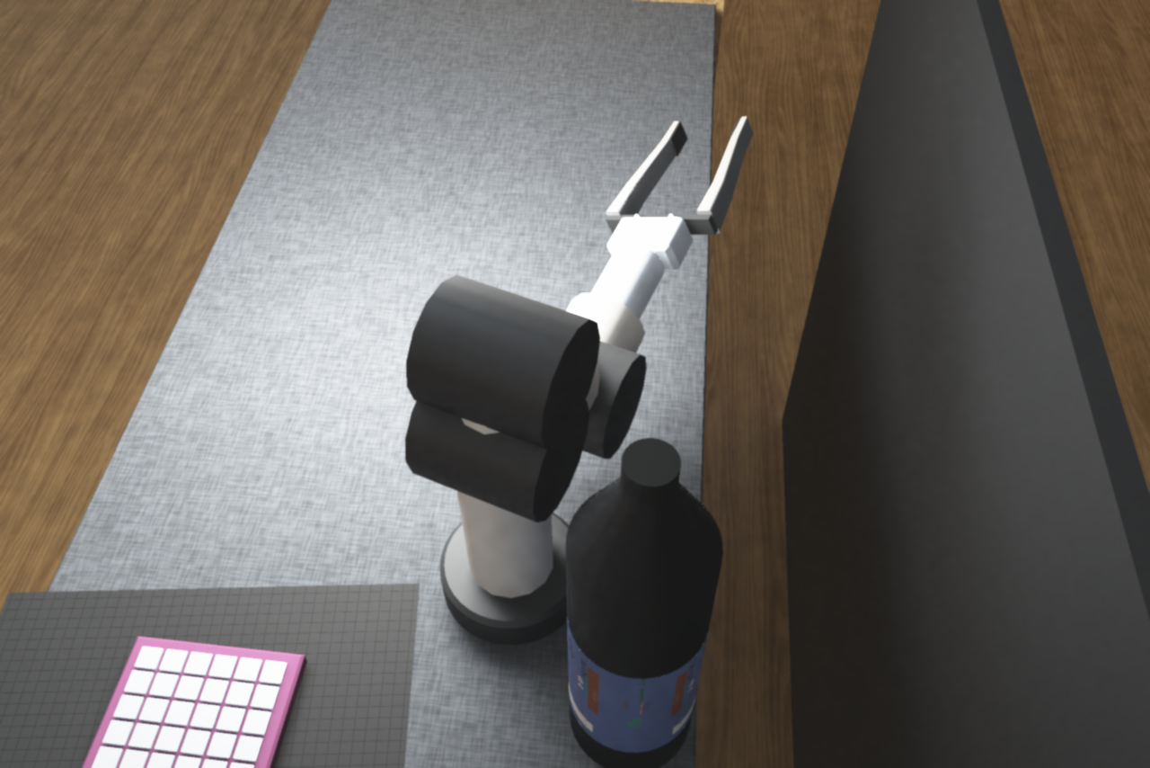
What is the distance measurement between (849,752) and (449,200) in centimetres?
79.4

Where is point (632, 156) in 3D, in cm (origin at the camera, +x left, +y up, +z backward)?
(-6.5, 25.7, -117.9)

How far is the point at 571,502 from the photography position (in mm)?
878

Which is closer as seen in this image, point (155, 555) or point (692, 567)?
point (692, 567)

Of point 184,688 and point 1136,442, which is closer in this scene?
point 184,688

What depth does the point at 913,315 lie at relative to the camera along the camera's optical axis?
1086mm

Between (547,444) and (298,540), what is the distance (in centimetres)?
32.3

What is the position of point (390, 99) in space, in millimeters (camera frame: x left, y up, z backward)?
(223, 343, -1254)

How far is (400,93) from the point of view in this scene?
4.138ft

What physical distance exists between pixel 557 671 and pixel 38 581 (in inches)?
56.12

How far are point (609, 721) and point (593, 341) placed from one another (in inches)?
9.64

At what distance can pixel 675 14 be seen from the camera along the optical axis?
1.373m

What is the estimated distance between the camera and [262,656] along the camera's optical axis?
77.4cm

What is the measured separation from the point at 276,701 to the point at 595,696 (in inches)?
9.89

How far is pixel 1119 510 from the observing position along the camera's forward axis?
1.929ft

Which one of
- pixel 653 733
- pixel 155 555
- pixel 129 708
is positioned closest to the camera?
pixel 653 733

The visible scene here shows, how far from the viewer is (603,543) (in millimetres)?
549

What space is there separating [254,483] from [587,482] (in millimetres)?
285

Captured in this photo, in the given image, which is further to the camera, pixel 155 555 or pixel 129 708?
pixel 155 555

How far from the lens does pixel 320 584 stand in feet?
2.718

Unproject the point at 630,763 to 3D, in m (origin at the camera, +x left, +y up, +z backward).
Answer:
(-0.038, -0.261, -0.716)

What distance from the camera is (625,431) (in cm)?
81.9

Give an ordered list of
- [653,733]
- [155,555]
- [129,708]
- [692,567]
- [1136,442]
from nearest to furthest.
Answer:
[692,567] < [653,733] < [129,708] < [155,555] < [1136,442]
